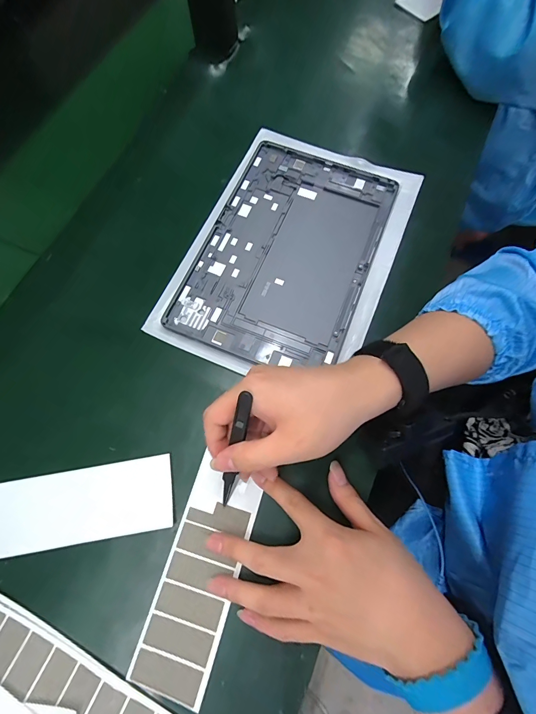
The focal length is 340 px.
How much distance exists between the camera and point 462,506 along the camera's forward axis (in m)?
0.295

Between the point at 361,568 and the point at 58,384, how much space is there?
0.295 m

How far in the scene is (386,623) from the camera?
0.706 ft

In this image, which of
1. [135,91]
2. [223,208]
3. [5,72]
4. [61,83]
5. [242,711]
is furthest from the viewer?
[5,72]

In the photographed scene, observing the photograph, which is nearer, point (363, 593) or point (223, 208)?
point (363, 593)

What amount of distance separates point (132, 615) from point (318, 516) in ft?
0.515

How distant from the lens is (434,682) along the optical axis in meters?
0.200

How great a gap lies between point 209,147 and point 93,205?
0.543 feet

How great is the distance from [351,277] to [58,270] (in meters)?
0.302

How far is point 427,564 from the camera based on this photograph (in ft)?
1.101

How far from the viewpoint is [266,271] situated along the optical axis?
1.143 feet

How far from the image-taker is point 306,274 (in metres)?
0.355

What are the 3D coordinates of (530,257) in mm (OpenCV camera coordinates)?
(216, -82, 281)

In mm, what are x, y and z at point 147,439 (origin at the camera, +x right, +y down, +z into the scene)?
(-105, 72, 298)

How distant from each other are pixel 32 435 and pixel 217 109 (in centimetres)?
43.0

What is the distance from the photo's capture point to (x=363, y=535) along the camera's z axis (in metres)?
0.245

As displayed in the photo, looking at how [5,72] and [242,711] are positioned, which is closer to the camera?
[242,711]

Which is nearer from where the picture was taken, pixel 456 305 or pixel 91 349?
pixel 456 305

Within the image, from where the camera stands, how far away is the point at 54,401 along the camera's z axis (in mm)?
310

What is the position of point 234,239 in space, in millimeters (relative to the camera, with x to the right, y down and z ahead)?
(-35, -125, 362)

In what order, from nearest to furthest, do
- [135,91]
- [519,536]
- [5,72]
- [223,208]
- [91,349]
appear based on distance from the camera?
1. [519,536]
2. [91,349]
3. [223,208]
4. [135,91]
5. [5,72]

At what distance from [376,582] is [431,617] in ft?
0.121

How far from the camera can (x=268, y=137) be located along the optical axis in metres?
0.403
